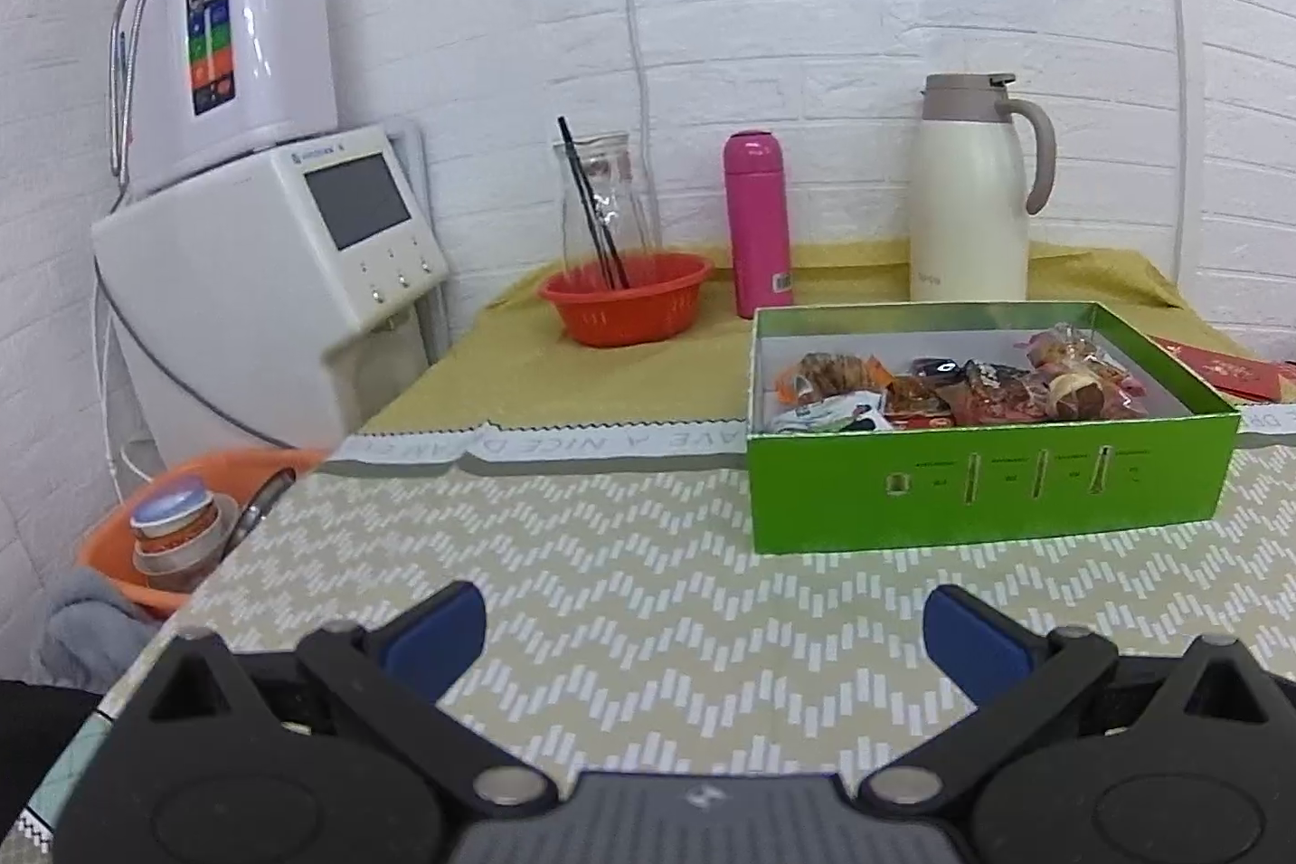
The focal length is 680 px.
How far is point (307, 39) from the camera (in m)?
0.578
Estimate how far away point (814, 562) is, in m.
0.338
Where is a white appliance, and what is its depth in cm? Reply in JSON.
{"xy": [266, 248], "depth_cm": 57.6}
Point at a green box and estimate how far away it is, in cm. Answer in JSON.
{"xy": [988, 488], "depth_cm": 31.6}
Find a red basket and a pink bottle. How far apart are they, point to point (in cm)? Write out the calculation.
Red basket: at (626, 299), depth ≈ 62.7 cm
Pink bottle: at (758, 222), depth ≈ 67.9 cm
Difference in the image plane ≈ 15.9 cm
Depth difference = 67.9 − 62.7 = 5.2 cm
Total distance = √(difference in the image plane² + depth difference²) = √(15.9² + 5.2²) = 16.7 cm
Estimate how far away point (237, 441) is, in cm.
69.3
